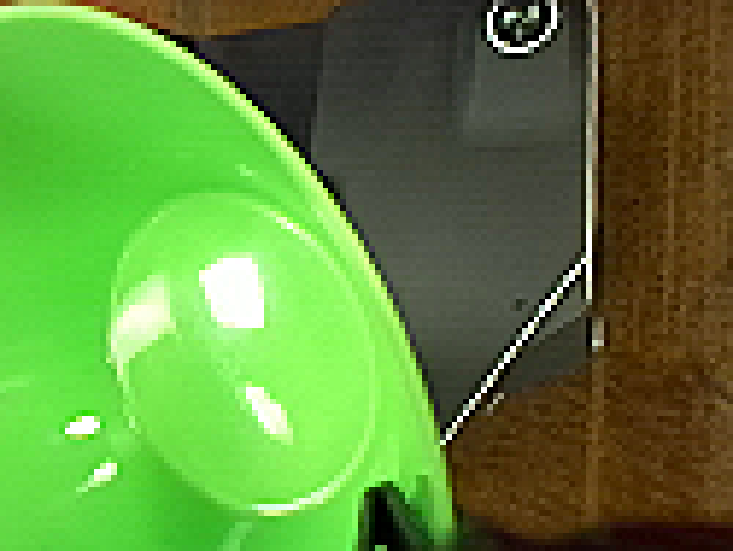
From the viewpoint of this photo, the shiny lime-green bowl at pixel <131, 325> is 0.178 m away.
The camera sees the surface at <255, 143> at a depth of 0.126 m.
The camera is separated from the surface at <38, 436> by 0.177 m.
